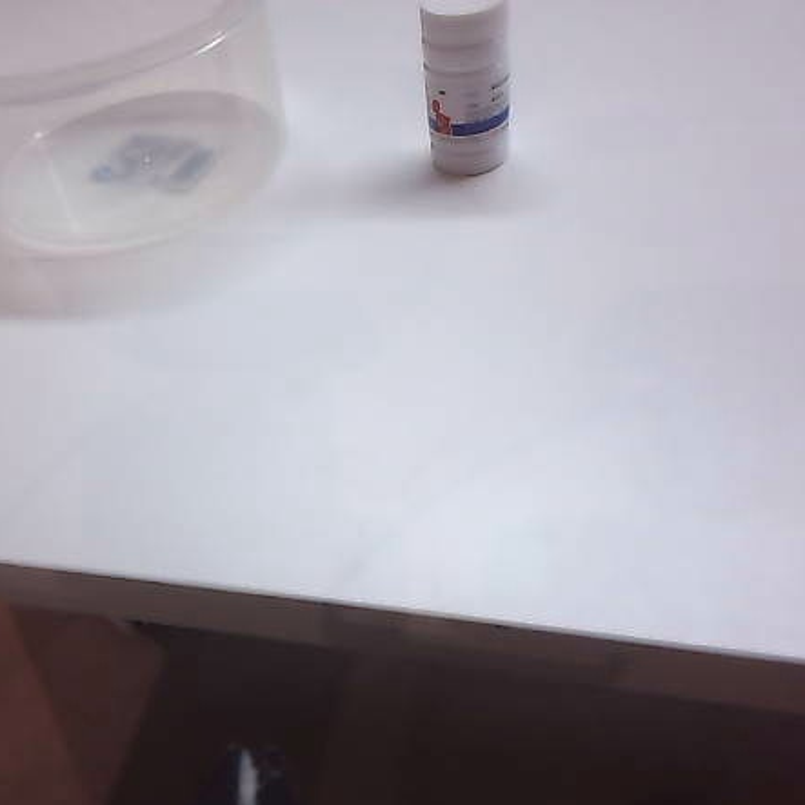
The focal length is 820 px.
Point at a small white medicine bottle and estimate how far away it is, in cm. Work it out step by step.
Pixel: (466, 89)
Edge pixels: (426, 88), (509, 86)
Apparent size = √((509 - 426)² + (88 - 86)²) = 83 px
Actual size ≈ 3.2 cm
Depth = focal length · actual size / apparent size = 820 · 3.2 / 83 = 31.6 cm
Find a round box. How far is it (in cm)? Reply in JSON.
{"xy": [104, 139], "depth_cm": 31.6}
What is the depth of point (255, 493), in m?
0.244
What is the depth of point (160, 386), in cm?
28.4
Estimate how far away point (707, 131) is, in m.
0.333
